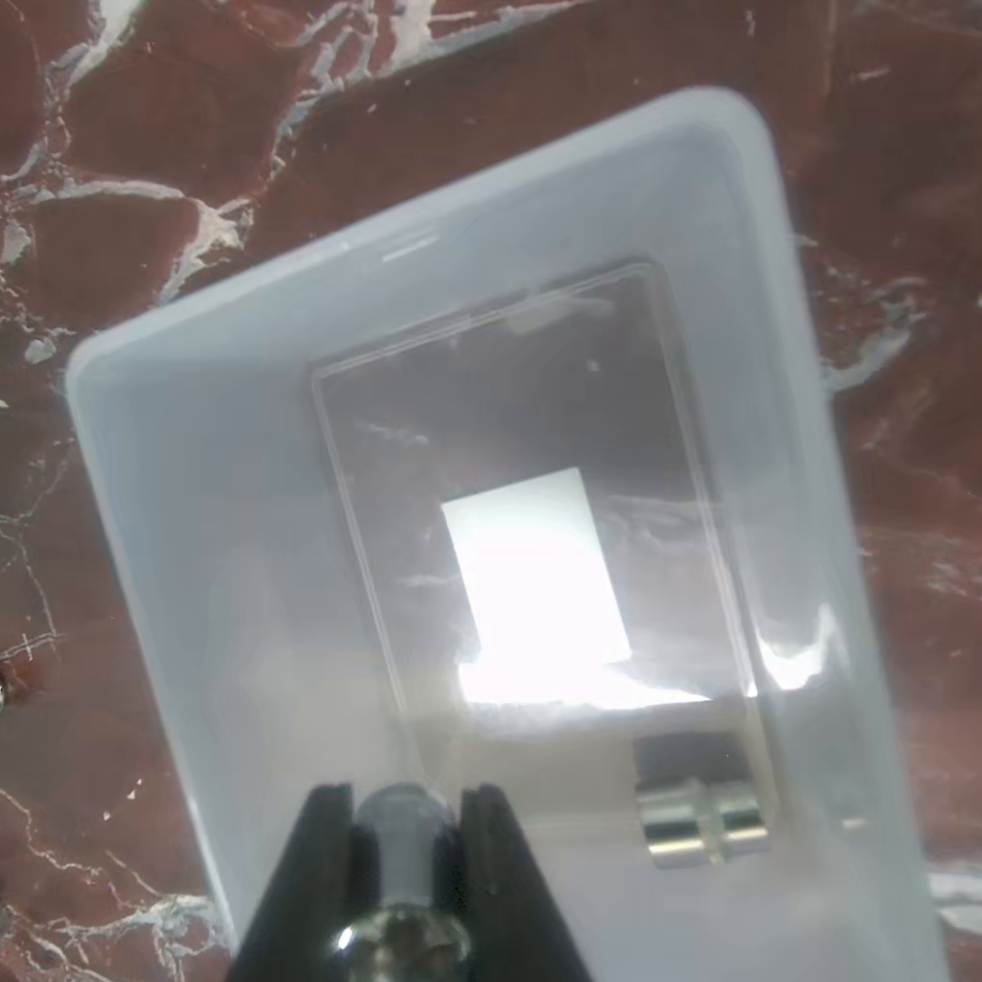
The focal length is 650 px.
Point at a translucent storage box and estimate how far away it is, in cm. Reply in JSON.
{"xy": [463, 465], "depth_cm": 16.5}
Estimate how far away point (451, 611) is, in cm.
17.1
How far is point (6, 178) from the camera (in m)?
0.201
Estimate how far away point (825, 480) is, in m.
0.078
